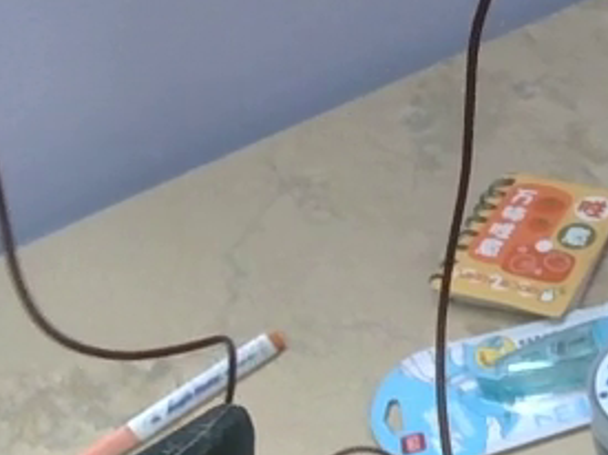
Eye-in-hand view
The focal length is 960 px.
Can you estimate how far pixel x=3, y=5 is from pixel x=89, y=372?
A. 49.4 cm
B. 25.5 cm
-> B
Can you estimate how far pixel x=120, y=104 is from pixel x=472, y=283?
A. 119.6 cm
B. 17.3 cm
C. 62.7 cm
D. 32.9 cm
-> D
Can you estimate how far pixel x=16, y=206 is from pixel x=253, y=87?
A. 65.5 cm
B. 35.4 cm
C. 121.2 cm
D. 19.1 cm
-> D
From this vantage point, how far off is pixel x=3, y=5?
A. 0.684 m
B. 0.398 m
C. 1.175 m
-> A
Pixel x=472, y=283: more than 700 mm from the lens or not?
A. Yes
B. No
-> B
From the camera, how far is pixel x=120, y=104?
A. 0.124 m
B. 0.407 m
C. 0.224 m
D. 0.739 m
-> D
